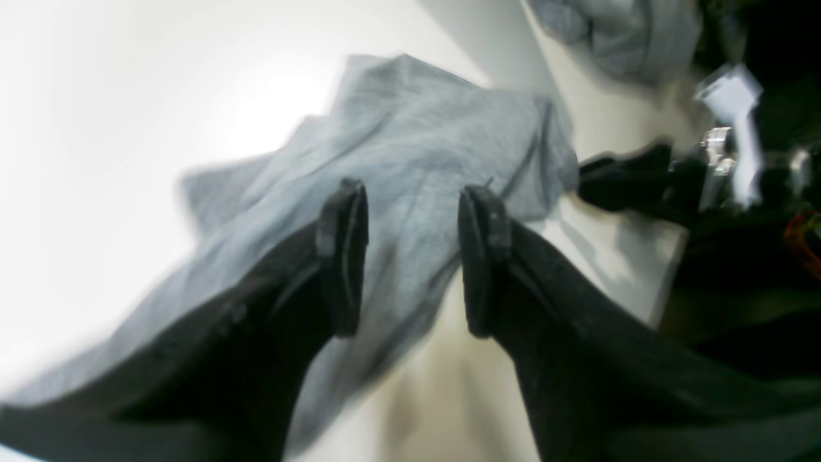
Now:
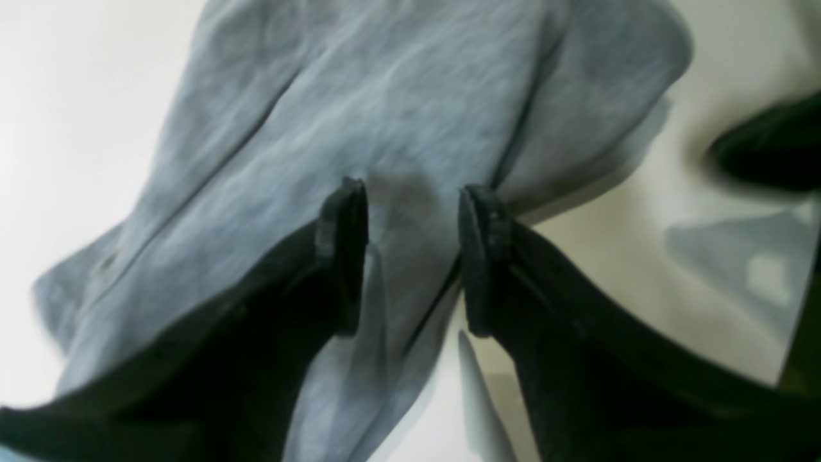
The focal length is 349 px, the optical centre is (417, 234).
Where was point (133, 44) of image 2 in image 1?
[280, 50]
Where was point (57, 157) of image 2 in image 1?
[213, 96]
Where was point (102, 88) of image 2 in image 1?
[254, 67]
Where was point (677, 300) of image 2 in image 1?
hidden
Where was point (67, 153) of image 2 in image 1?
[221, 95]
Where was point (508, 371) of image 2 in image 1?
hidden
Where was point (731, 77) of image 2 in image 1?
hidden
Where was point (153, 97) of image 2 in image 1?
[288, 84]
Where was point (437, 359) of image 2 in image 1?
[445, 286]
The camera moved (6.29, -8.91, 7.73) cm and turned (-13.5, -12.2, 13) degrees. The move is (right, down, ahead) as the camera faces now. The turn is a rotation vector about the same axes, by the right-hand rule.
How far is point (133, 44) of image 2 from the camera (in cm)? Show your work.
Same point in image 1: (280, 50)
Lens distortion: small
With the camera's turn undone = (280, 50) rotated by (13.5, 12.2, -13) degrees = (297, -19)
Shift in x = 297 - 133 = 164 px
Pixels from centre = 297 - 417 = -120 px
Depth = (focal length * move right - pixels from centre * move ahead) / shift = (349 * 6.29 - (-120) * 7.73) / 164 = (2195.21 - (-927.6)) / 164 = 3122.81 / 164 = 19.0 cm
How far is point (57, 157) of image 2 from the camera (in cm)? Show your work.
Same point in image 1: (213, 96)
Lens distortion: small
With the camera's turn undone = (213, 96) rotated by (13.5, 12.2, -13) degrees = (253, 56)
Shift in x = 253 - 57 = 196 px
Pixels from centre = 253 - 417 = -164 px
Depth = (focal length * move right - pixels from centre * move ahead) / shift = (349 * 6.29 - (-164) * 7.73) / 196 = (2195.21 - (-1267.72)) / 196 = 3462.93 / 196 = 17.7 cm
